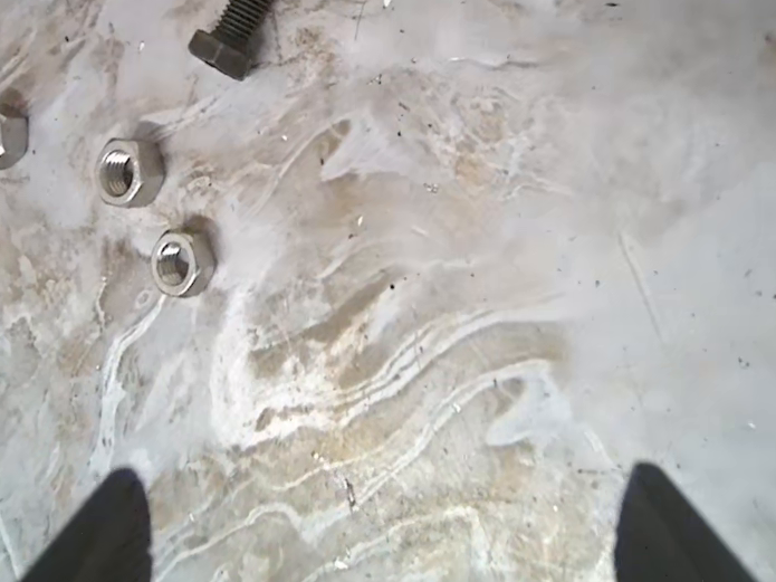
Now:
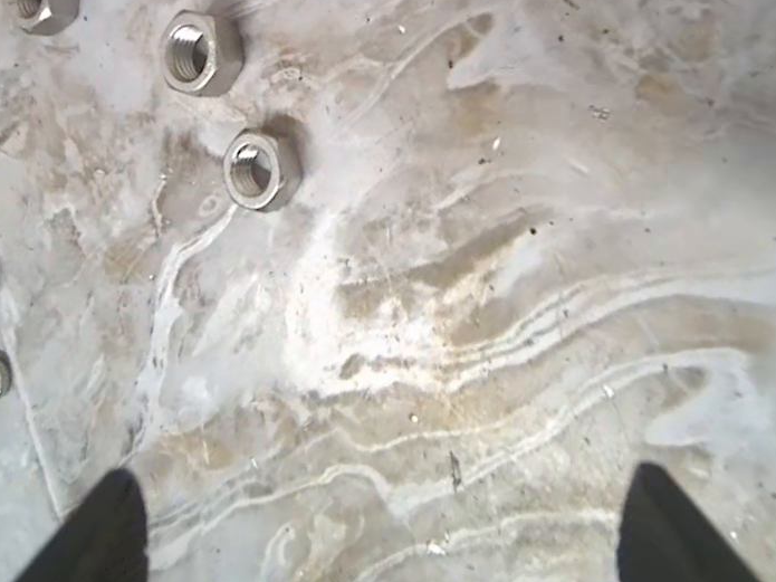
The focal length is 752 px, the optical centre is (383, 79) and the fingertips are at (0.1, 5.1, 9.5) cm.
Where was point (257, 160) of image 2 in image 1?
[178, 254]
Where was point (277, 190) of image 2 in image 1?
[195, 277]
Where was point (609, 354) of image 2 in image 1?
[454, 377]
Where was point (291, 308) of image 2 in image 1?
[214, 377]
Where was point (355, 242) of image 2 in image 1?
[261, 314]
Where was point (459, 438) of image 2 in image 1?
[351, 465]
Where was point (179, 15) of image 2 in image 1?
[109, 142]
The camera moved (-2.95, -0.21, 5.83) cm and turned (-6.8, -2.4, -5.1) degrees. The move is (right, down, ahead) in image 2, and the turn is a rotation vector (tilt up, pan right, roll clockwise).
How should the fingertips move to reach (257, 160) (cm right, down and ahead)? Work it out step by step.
In image 1: (178, 254)
Lens distortion: small
Corrected for the turn = (178, 254) rotated by (6.8, 2.4, 5.1) degrees = (205, 144)
Shift in x = 205 − 257 = -52 px
Pixels from centre = 205 − 383 = -178 px
Depth = (focal length × move right − pixels from centre × move ahead) / shift = (752 × (-2.95) − (-178) × 5.83) / (-52) = (-2218.4 − (-1037.74)) / (-52) = -1180.66 / (-52) = 22.7 cm
Right of the camera = (x − centre x) × depth / focal length = (257 − 383) × 22.7 / 752 = -3.8 cm
Down from the camera = (y − centre y) × depth / focal length = (160 − 79) × 22.7 / 752 = 2.4 cm
From the fingertips = (right, down, depth) − fingertips = (-3.8, 2.4, 22.7) − (0.1, 5.1, 9.5) = (-3.9, -2.7, 13.2) cm
Between the fingers? no
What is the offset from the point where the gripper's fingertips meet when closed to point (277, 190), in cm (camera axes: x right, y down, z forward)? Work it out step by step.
In image 1: (195, 277)
Lens distortion: small
Corrected for the turn = (195, 277) rotated by (6.8, 2.4, 5.1) degrees = (220, 167)
Shift in x = 220 − 277 = -57 px
Pixels from centre = 220 − 383 = -163 px
Depth = (focal length × move right − pixels from centre × move ahead) / shift = (752 × (-2.95) − (-163) × 5.83) / (-57) = (-2218.4 − (-950.29)) / (-57) = -1268.11 / (-57) = 22.2 cm
Right of the camera ≈ -3.1 cm
Down from the camera ≈ 3.1 cm
From the fingertips = (right, down, depth) − fingertips = (-3.1, 3.1, 22.2) − (0.1, 5.1, 9.5) = (-3.2, -2.0, 12.7) cm
Between the fingers? no
